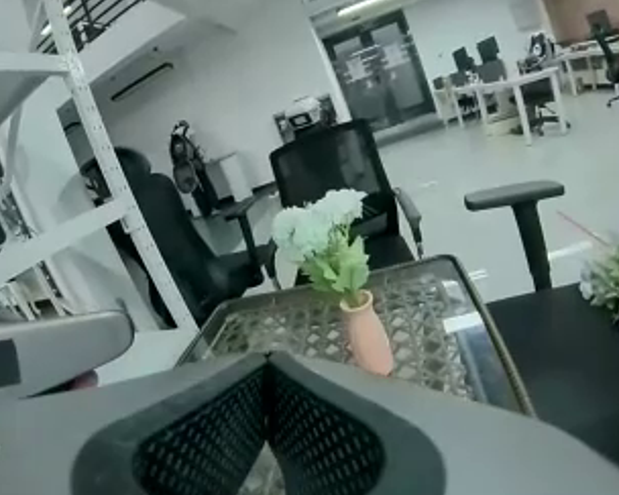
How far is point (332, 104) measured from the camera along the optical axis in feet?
13.26

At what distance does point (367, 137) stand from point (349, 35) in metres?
4.28

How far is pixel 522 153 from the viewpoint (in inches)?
107.98

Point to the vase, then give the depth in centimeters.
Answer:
(367, 335), 43.7 centimeters

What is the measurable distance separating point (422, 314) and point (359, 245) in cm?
23.3

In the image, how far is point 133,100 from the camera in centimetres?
391.2

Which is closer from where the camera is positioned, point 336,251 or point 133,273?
point 336,251

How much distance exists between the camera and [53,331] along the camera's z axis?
0.359 ft

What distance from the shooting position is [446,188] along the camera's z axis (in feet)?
9.01

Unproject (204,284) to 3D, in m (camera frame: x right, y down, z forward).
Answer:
(-0.426, 0.157, 1.214)

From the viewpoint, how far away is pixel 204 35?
11.850 feet

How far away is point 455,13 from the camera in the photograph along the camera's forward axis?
162.31 inches

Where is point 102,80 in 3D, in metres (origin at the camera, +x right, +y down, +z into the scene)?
(-2.853, -2.273, 3.282)

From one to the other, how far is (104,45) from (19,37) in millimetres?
3028

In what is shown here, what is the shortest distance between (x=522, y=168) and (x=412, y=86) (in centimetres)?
286.3

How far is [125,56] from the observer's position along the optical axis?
287.4 cm

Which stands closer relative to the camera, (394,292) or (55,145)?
(394,292)

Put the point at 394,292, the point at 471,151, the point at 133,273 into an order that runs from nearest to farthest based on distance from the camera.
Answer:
the point at 394,292 < the point at 133,273 < the point at 471,151
